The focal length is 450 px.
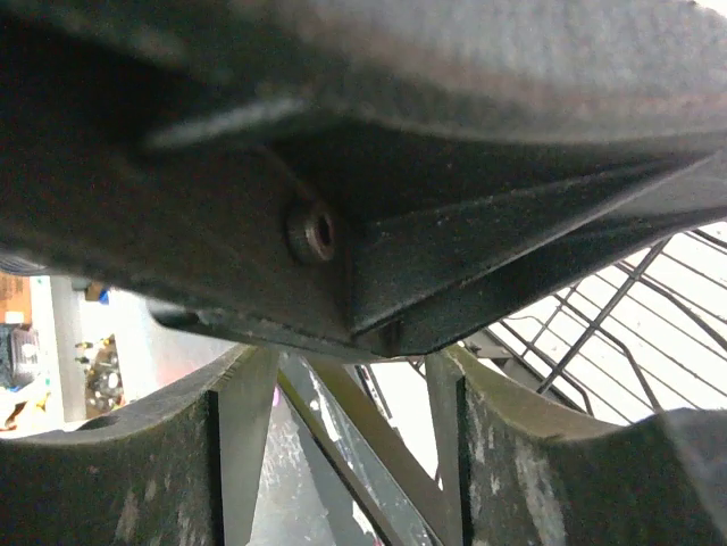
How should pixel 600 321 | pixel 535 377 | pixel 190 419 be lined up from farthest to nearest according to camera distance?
pixel 535 377 → pixel 600 321 → pixel 190 419

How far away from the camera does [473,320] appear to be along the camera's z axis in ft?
0.27

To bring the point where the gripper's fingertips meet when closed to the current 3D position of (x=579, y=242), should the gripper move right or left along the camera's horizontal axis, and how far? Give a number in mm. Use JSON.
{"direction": "right", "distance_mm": 41}

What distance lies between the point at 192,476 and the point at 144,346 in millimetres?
898

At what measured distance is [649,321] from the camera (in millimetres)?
317

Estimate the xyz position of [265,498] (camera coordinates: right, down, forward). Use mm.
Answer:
(-134, 293, 582)

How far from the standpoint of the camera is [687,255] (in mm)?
306

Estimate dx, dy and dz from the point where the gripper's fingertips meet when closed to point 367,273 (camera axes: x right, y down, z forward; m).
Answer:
(0.006, -0.020, -0.081)

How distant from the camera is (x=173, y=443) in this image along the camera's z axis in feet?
0.22

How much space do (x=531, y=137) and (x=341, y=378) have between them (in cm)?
15.7

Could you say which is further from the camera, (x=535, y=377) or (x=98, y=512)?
(x=535, y=377)

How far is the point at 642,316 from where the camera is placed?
1.051 ft

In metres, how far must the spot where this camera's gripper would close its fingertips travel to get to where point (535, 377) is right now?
0.27

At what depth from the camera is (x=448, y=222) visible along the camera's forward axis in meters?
0.06

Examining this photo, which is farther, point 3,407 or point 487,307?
point 3,407

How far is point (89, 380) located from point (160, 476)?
2.41 metres

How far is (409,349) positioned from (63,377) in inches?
91.54

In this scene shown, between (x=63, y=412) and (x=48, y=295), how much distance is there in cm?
58.3

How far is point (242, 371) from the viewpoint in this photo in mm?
105

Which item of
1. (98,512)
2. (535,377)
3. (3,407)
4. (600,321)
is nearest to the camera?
(98,512)

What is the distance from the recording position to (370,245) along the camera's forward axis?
0.07m

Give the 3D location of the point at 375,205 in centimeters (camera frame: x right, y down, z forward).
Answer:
(0.1, -1.0, 6.1)

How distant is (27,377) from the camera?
192.8 cm

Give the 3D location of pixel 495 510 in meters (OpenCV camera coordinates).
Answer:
(0.019, 0.035, 0.065)

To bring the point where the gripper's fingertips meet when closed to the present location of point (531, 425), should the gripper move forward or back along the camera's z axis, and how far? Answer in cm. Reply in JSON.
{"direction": "back", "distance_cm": 8.3}

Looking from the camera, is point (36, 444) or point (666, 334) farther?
point (666, 334)

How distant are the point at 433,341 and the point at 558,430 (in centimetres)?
2.9
